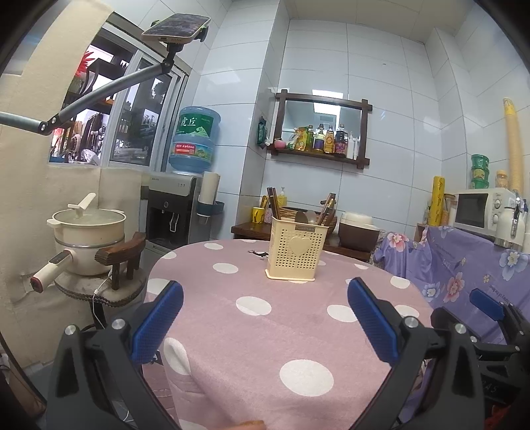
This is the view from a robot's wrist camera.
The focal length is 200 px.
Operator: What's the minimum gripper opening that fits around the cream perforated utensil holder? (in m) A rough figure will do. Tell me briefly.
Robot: About 0.14 m across.
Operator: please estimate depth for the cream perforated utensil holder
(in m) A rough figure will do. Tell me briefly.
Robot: Close to 0.50 m.
